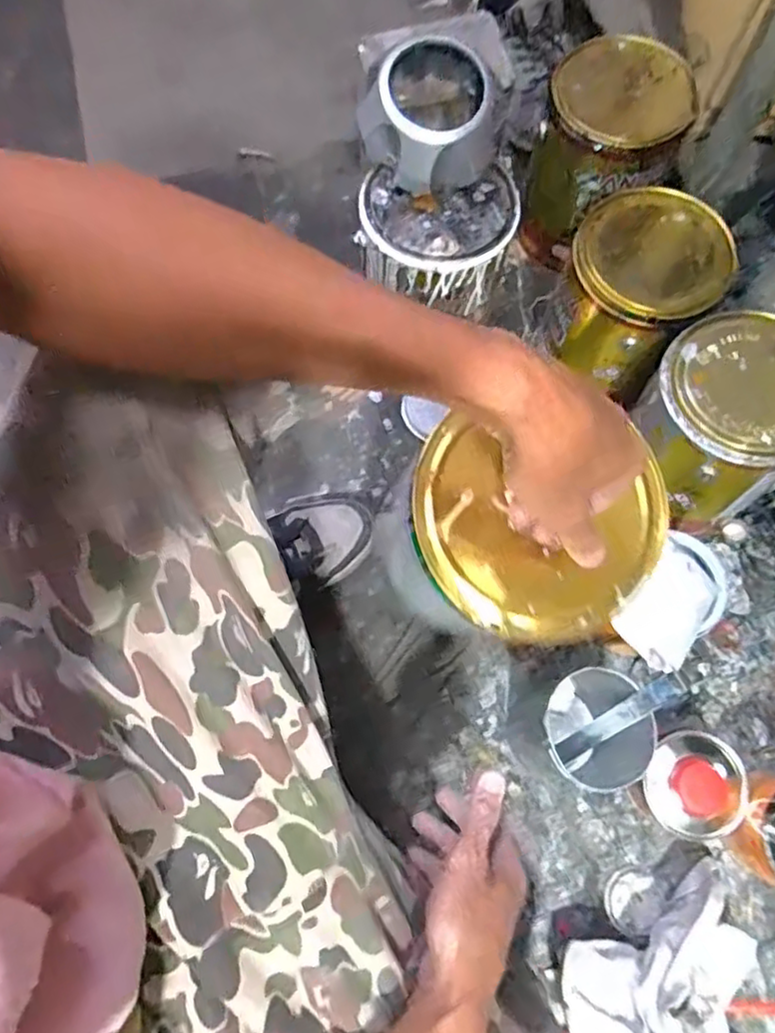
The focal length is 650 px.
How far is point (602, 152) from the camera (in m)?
0.719
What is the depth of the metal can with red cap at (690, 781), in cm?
66.0
